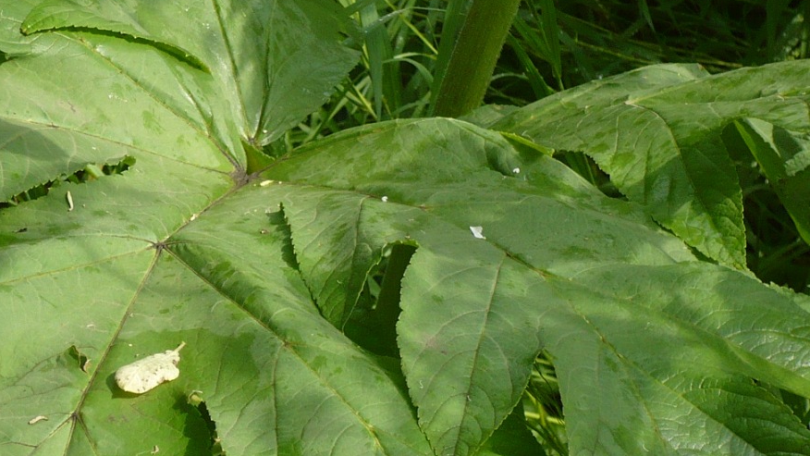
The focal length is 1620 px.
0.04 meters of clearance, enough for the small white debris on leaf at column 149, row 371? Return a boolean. True
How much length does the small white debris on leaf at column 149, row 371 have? Based on the photo, the length of the small white debris on leaf at column 149, row 371 is estimated at 0.050 meters.
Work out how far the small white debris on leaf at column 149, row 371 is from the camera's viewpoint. From where the picture was taken, the small white debris on leaf at column 149, row 371 is about 1.158 meters away.
